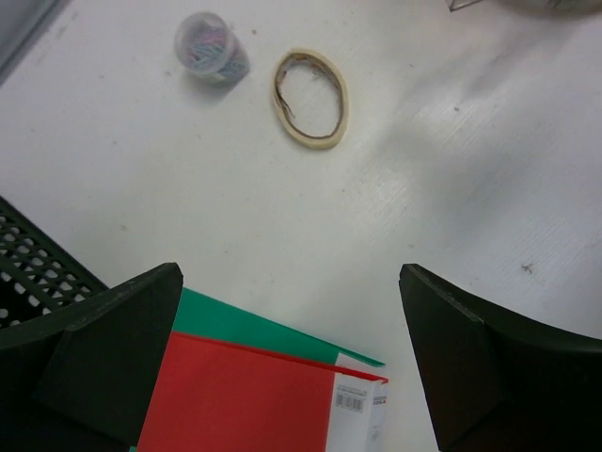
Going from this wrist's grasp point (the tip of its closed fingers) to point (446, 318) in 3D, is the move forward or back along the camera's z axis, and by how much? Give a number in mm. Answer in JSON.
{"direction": "back", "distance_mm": 47}

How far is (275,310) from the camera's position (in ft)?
1.247

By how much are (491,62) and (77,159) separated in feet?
1.510

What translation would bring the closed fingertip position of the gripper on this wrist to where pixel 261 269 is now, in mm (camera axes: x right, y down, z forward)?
(-38, 24, 235)

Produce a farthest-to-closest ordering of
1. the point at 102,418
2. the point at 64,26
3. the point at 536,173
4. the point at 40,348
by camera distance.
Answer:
the point at 64,26 > the point at 536,173 > the point at 102,418 > the point at 40,348

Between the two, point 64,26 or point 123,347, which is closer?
point 123,347

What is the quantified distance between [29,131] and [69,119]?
0.177 feet

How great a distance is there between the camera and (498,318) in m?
0.087

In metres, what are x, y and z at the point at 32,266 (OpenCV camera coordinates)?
(-0.269, 0.036, 0.360)

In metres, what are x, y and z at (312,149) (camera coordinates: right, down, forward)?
(0.010, -0.085, 0.382)

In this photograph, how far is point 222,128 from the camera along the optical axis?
398mm

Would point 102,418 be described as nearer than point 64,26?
Yes

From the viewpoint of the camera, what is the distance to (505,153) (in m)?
0.354

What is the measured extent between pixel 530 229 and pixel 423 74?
0.184 meters

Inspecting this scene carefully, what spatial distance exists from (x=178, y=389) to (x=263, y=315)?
0.120 m

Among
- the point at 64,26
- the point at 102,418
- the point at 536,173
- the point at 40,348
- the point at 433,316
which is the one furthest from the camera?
the point at 64,26

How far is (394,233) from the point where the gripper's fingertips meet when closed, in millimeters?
238

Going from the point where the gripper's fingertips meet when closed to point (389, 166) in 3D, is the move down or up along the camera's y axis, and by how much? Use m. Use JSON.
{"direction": "up", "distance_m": 0.081}

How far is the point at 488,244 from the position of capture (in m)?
0.353

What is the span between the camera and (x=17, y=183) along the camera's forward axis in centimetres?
43.2

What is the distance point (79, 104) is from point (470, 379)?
48.9cm

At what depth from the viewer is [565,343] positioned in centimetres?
6.7

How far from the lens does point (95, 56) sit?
1.393ft

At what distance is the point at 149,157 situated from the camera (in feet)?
1.341

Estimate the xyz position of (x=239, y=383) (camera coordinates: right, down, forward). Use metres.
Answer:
(-0.065, 0.153, 0.368)

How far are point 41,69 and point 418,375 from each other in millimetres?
546

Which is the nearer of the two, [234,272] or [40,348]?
[40,348]
